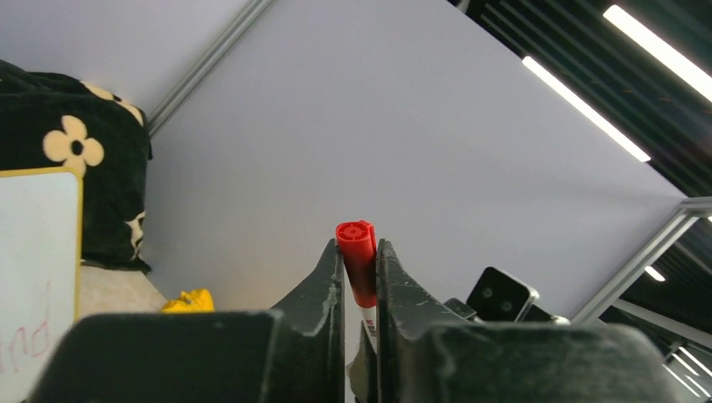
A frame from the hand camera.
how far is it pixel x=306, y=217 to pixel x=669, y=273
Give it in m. 4.24 m
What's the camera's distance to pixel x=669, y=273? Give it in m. 3.56 m
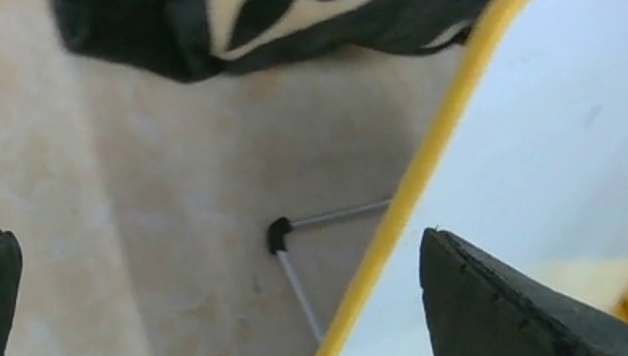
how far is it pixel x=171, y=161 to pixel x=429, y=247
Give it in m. 0.28 m
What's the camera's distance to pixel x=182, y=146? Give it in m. 0.41 m
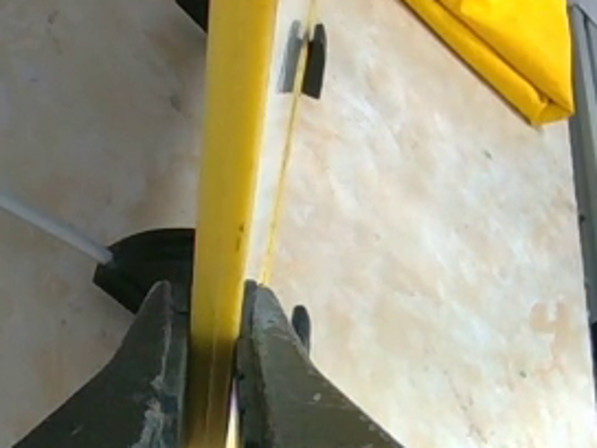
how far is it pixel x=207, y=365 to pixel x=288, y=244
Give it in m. 0.24 m
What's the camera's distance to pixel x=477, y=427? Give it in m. 0.40 m
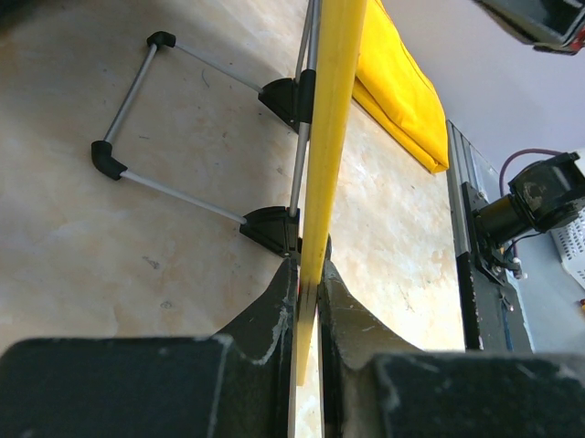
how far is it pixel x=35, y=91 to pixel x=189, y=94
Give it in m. 0.11 m
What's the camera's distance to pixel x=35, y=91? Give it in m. 0.23 m
